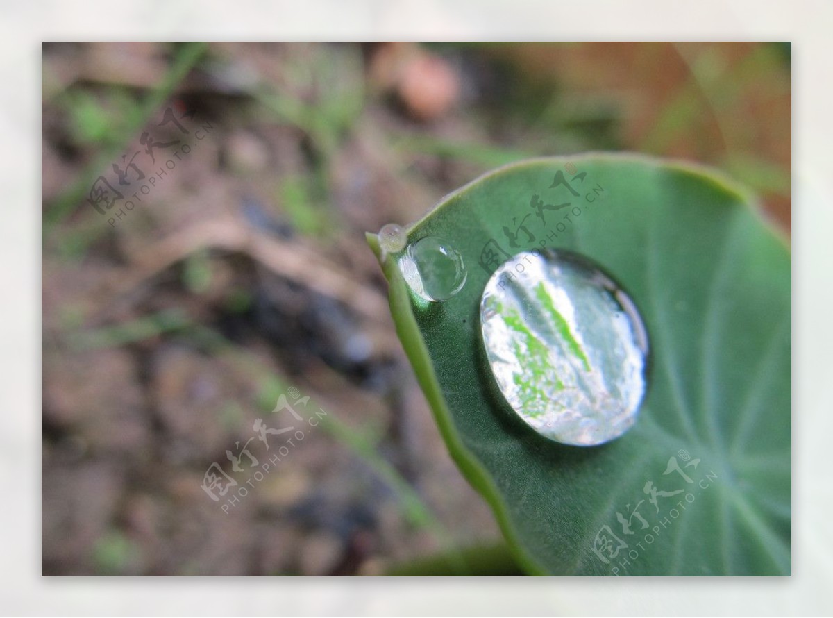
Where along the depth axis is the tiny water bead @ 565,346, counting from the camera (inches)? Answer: That's 2.3 inches.
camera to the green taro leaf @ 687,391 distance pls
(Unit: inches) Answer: Somewhere near 2.5 inches.
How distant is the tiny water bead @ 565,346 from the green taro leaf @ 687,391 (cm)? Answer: Best guess: 1.0 centimetres.
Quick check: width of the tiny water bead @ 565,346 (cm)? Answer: I'd estimate 0.9 centimetres.
